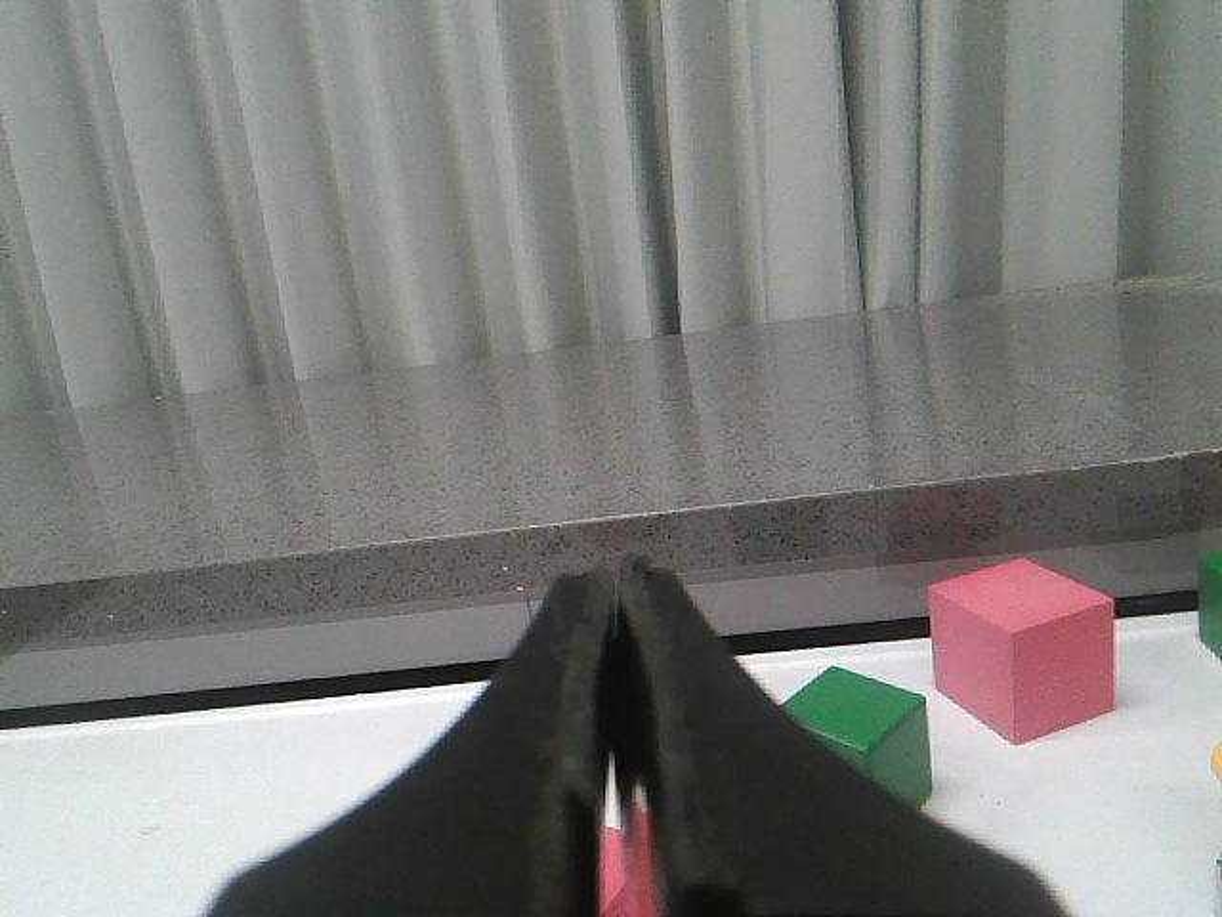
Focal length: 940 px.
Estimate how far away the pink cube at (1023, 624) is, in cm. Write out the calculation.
True size ≈ 9.0 cm
Opposite edges: (1018, 560), (1032, 739)
Size in the image = √((1032 − 1018)² + (739 − 560)²) = 180 px
Depth = focal length × true size / size in the image = 940 × 9.0 / 180 = 47.0 cm
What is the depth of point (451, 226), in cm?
115.3
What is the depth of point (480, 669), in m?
0.581
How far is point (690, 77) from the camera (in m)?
1.079
